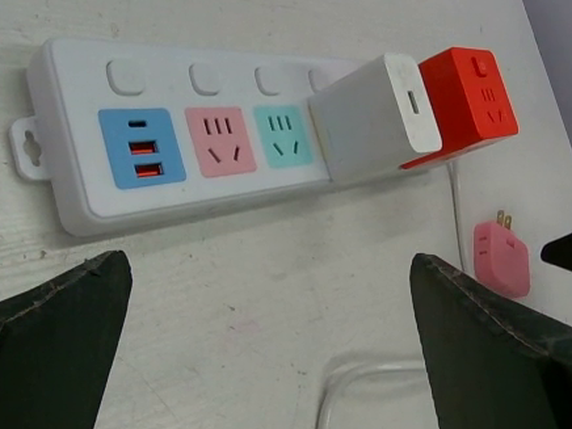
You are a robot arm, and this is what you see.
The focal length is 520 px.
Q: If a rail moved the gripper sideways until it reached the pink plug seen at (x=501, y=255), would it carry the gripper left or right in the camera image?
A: Right
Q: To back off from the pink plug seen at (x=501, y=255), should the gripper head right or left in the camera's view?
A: Left
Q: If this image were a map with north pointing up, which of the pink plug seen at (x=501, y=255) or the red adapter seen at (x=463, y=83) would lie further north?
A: The red adapter
